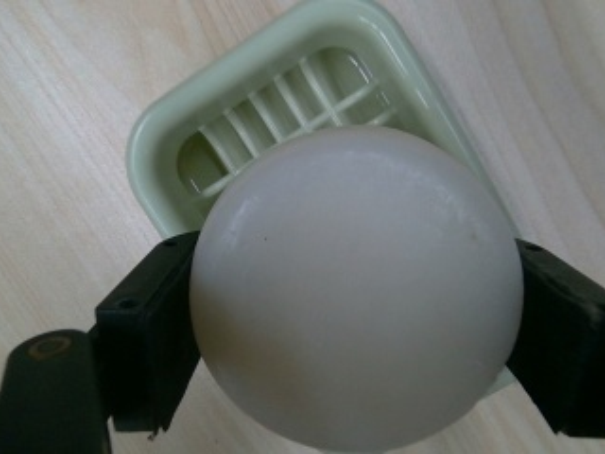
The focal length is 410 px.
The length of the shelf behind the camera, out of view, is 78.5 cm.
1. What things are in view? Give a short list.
Round white object, pale green slatted dish, black gripper jaws, light wood-grain surface
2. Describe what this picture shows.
A black gripper holds a smooth, round, whitish object above a pale green slatted dish on a light wood-grain surface.
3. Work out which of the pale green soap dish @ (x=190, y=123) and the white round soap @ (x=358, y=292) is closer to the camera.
the white round soap
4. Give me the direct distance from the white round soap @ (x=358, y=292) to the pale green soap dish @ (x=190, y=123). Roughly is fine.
around 7 cm
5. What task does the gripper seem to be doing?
Moving a round white object, likely soap
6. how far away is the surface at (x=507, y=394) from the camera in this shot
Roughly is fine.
around 15 cm
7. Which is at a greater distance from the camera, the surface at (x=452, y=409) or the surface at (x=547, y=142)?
the surface at (x=547, y=142)
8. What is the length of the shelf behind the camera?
The shelf behind the camera is 78.5 cm long.
